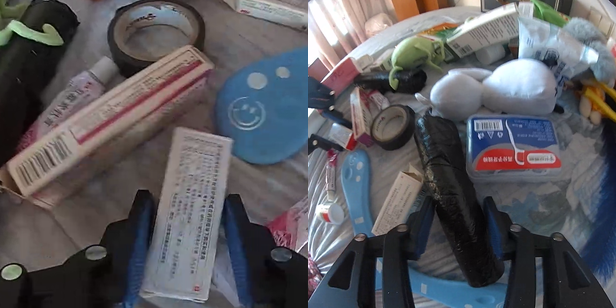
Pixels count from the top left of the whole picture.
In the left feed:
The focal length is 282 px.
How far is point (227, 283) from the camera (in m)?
0.109
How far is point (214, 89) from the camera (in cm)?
15.3
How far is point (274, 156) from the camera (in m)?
0.134
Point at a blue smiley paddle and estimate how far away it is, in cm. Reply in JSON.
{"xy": [278, 104], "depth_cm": 14.2}
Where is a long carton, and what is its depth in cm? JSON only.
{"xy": [113, 121], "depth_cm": 11.2}
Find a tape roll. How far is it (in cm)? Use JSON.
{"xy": [157, 32], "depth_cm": 16.4}
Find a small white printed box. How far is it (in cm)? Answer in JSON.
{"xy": [192, 212], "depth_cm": 10.9}
